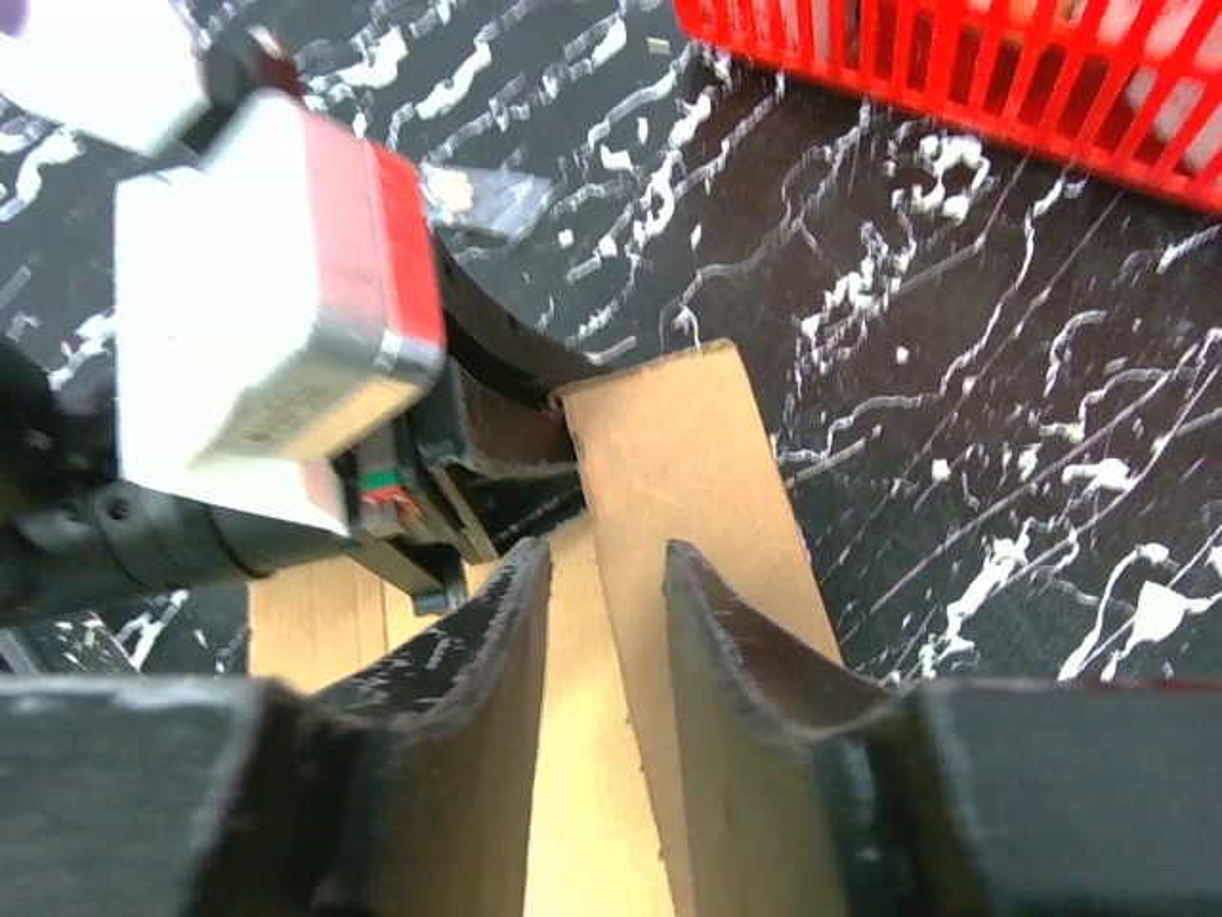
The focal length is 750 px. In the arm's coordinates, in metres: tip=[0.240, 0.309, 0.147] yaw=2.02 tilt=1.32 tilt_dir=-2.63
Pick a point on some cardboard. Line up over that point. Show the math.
Cardboard: pixel (676, 457)
Going straight down, the gripper lands at: (641, 605)
Offset right in the image ~ 0.010 m
Offset up in the image ~ 0.037 m
Image right, in the arm's axes = (cos(yaw), sin(yaw)) = (cos(2.02), sin(2.02)) = (-0.434, 0.901)
Image up, in the arm's axes = (-sin(yaw), cos(yaw)) = (-0.901, -0.434)
Move = offset right * image right + offset up * image up = 0.010 * (-0.434, 0.901) + 0.037 * (-0.901, -0.434) = (-0.038, -0.007) m
Target = tip + move = (0.240, 0.309) + (-0.038, -0.007) = (0.202, 0.302) m
Length of the move = sqrt((-0.038)**2 + (-0.007)**2) = 0.039 m
Lined up already (within 0.02 m)? 0.039 >= 0.02, so no
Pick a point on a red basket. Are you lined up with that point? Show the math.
Red basket: pixel (1104, 86)
Going straight down, the gripper lands at: (641, 605)
Offset right in the image ~ 0.159 m
Offset up in the image ~ 0.180 m
Image right, in the arm's axes = (cos(yaw), sin(yaw)) = (cos(2.02), sin(2.02)) = (-0.434, 0.901)
Image up, in the arm's axes = (-sin(yaw), cos(yaw)) = (-0.901, -0.434)
Move = offset right * image right + offset up * image up = 0.159 * (-0.434, 0.901) + 0.180 * (-0.901, -0.434) = (-0.231, 0.065) m
Target = tip + move = (0.240, 0.309) + (-0.231, 0.065) = (0.009, 0.374) m
Length of the move = sqrt((-0.231)**2 + 0.065**2) = 0.240 m
Lined up (within 0.02 m)? 0.240 >= 0.02, so no
